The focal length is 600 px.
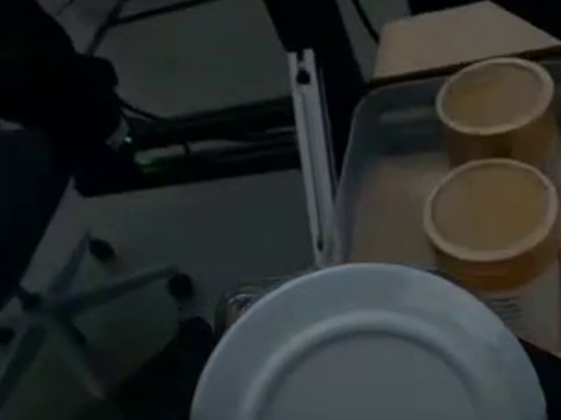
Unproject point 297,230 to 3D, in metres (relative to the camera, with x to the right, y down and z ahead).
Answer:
(0.046, 0.056, 1.618)

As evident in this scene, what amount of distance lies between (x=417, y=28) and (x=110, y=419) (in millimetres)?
561

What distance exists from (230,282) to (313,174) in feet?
3.894

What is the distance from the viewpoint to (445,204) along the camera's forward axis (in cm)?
27.4

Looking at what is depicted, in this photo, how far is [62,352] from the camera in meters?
1.498

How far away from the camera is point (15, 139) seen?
1387mm

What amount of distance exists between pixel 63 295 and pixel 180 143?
1.170m

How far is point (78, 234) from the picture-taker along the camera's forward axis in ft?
6.434

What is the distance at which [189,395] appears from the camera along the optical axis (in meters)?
0.077

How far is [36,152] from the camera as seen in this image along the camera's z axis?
1314 millimetres

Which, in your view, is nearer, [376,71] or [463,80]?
[463,80]

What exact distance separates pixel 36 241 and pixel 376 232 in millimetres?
997

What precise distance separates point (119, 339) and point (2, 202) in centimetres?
51.9

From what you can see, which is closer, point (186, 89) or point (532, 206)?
point (532, 206)

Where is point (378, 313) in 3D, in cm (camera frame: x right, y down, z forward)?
(1.2, 1.3, 7.5)

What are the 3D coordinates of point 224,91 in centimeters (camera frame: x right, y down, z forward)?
(-20.9, -44.8, 233.0)

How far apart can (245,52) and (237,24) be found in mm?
247

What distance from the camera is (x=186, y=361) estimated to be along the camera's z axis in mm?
87

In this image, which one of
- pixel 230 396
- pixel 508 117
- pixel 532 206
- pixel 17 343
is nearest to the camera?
pixel 230 396

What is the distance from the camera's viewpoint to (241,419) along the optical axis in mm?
73

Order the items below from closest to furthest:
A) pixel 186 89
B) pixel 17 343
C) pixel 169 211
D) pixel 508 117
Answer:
1. pixel 508 117
2. pixel 17 343
3. pixel 169 211
4. pixel 186 89

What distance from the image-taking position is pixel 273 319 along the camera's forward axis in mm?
78
